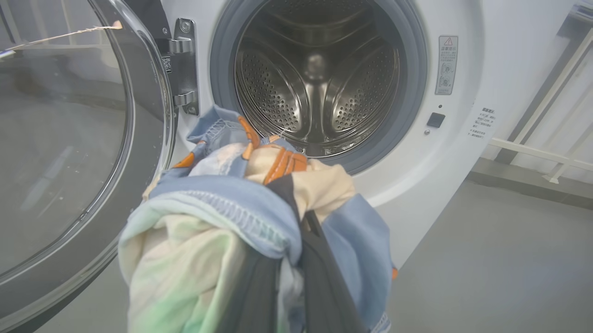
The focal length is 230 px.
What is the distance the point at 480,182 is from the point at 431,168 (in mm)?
1123

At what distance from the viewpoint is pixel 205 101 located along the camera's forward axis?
35.2cm

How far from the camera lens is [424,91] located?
0.327 metres

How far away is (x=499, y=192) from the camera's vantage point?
1150 millimetres

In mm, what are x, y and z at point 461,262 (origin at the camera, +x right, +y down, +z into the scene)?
(517, 312, 700)

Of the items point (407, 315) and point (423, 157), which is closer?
point (423, 157)

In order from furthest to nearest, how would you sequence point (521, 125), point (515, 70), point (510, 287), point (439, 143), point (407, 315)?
point (521, 125) > point (510, 287) > point (407, 315) > point (439, 143) > point (515, 70)

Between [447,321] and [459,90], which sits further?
[447,321]

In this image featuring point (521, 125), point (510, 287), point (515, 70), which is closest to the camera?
point (515, 70)

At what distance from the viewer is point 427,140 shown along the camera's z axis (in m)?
0.364

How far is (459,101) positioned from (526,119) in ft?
3.996

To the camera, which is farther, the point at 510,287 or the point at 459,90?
the point at 510,287

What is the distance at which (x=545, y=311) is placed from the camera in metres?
0.590

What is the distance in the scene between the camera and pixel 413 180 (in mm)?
390

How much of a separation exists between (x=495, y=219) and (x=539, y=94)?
666 mm

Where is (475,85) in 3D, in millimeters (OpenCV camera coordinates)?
(246, -105, 306)

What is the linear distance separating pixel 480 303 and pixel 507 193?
86.7 centimetres

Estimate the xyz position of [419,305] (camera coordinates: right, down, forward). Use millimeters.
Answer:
(304, 351, 552)

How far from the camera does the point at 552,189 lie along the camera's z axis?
3.804 feet

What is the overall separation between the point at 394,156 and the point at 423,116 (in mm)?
77

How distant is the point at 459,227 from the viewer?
847 millimetres

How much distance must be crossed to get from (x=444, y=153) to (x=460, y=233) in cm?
64.7

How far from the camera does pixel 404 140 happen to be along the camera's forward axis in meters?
0.369
